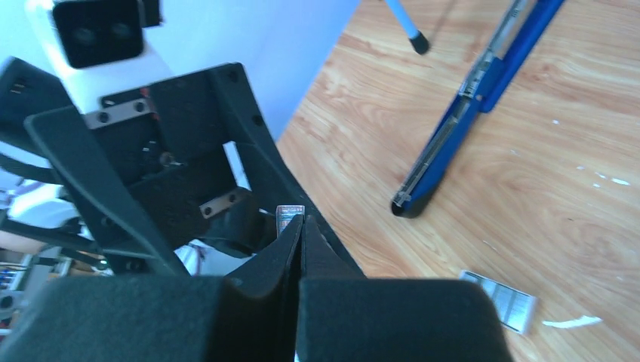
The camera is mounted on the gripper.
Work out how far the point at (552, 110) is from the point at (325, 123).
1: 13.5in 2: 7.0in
1: 13.5in
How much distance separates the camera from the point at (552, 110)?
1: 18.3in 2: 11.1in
2: 11.1in
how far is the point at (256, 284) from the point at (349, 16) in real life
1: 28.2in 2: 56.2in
1: 28.2in
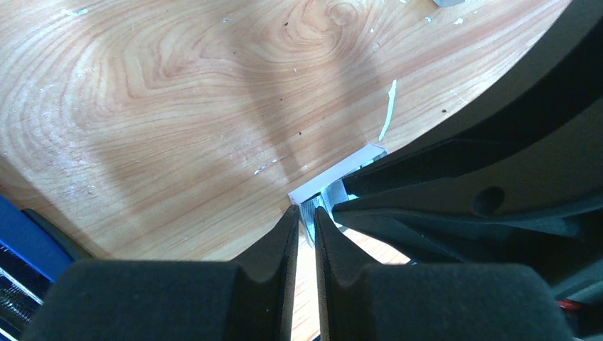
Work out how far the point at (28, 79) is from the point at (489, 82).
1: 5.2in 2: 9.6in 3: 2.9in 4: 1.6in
2: 9.6in
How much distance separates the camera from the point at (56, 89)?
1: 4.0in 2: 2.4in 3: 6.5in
1: 4.0in
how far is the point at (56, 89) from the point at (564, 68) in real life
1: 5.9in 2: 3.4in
1: 5.9in
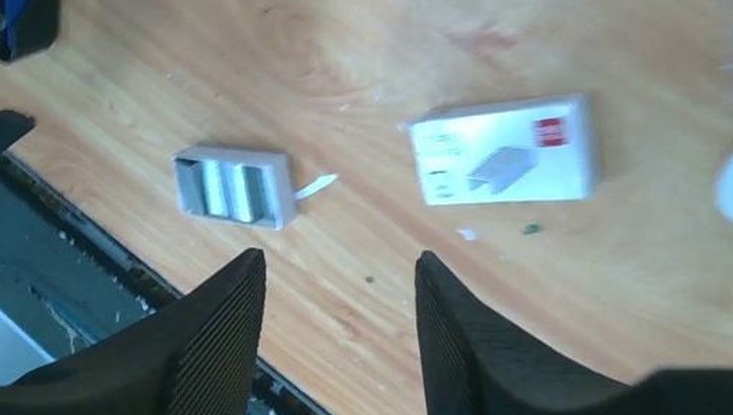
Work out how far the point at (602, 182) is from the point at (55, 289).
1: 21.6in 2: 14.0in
2: 14.0in
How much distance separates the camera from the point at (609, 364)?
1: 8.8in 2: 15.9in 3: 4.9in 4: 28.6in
1: 8.8in
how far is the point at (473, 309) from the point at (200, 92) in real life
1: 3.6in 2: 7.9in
2: 7.9in
